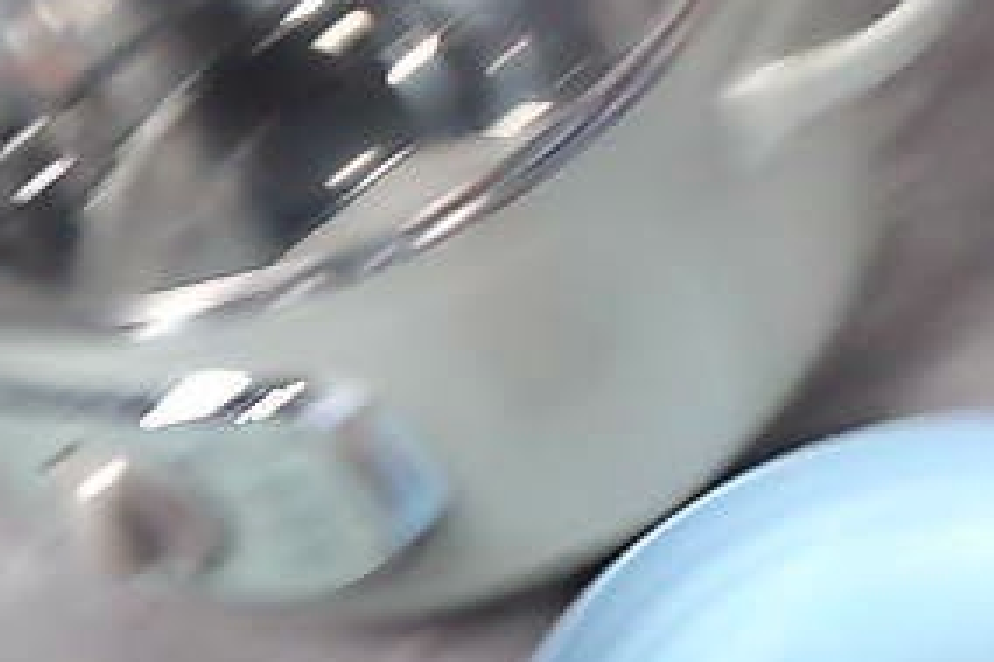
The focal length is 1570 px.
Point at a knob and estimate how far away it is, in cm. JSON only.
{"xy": [138, 523], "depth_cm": 34.3}
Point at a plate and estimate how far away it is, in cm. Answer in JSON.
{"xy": [925, 572], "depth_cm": 36.4}
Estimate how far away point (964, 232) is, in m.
0.419
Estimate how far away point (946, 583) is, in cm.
36.1
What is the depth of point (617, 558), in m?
0.397
